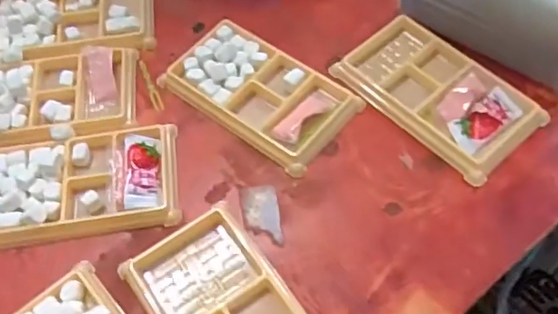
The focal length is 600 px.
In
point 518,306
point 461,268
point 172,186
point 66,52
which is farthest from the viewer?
point 518,306

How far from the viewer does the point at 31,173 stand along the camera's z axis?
40.7cm

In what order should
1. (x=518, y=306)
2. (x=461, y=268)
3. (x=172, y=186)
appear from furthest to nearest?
(x=518, y=306) → (x=172, y=186) → (x=461, y=268)

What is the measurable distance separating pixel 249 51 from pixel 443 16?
149 mm

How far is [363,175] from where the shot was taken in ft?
1.33

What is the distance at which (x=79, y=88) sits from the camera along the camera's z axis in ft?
1.48

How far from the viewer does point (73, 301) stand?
1.185 ft

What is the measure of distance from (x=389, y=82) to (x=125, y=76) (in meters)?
0.20

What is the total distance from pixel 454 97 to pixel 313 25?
5.24 inches

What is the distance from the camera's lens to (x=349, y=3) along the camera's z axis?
492 millimetres

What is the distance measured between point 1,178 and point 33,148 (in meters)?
0.03

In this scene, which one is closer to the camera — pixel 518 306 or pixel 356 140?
pixel 356 140

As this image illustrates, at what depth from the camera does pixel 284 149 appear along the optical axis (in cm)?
41.1

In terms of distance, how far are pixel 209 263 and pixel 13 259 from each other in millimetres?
125

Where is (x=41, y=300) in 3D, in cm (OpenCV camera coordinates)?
(-14.4, 8.7, 35.9)

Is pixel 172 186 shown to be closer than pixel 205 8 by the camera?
Yes

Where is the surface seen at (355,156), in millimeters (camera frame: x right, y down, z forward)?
(53, -1, 413)

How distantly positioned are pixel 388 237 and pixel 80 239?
19.9cm

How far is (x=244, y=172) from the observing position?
411 millimetres

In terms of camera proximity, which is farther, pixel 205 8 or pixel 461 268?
pixel 205 8

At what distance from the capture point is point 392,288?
36.4 cm

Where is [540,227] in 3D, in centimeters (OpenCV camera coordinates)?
(16.3, 4.4, 37.4)

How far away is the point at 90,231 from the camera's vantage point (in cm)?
38.8
